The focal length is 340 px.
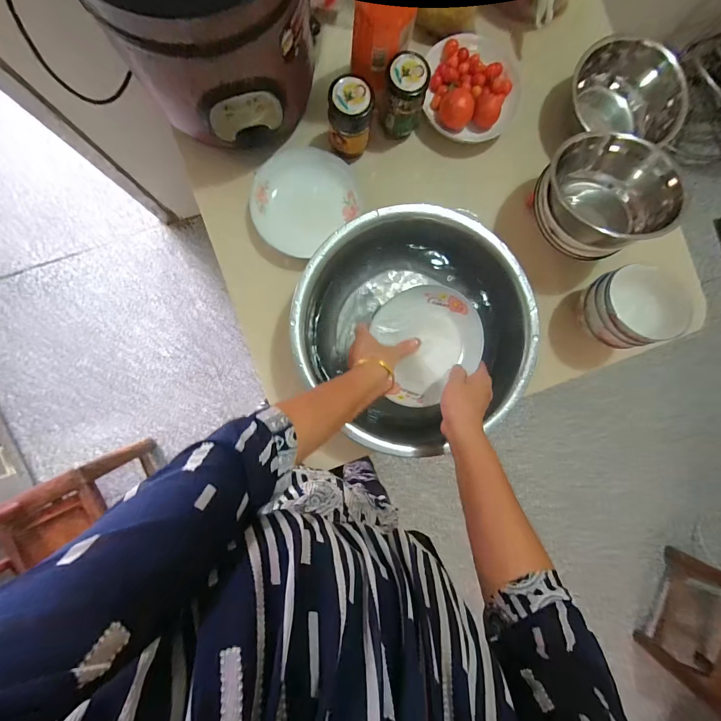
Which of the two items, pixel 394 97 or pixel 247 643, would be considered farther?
pixel 394 97

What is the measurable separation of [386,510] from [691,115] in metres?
1.673

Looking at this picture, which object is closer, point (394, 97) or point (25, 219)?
point (394, 97)

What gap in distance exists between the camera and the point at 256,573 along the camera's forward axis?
0.660ft

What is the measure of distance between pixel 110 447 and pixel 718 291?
6.892 ft

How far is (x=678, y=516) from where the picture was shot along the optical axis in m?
1.188

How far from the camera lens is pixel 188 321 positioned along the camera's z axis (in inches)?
43.18

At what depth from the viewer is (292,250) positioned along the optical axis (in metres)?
0.562

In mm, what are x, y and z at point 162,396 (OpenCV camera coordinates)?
(-633, 114, 1099)

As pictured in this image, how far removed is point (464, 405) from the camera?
40.4 centimetres

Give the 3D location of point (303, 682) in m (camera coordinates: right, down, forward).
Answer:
(-0.027, 0.153, 0.163)

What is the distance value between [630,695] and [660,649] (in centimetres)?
18.5

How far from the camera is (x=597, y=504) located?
1164 millimetres

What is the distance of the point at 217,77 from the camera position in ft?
1.298

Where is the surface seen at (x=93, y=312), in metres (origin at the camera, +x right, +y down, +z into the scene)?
(-0.831, -0.150, 1.069)

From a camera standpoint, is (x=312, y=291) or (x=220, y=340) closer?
(x=312, y=291)

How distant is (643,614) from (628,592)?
0.266 feet

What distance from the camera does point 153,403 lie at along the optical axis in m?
1.093

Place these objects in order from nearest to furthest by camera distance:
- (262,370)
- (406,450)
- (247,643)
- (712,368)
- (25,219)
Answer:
1. (247,643)
2. (406,450)
3. (262,370)
4. (25,219)
5. (712,368)

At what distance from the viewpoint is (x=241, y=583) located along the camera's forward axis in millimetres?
197

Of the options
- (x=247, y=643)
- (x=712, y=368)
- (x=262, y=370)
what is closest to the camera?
(x=247, y=643)

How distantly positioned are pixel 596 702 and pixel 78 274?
4.662 feet

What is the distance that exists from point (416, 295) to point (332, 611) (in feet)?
1.328
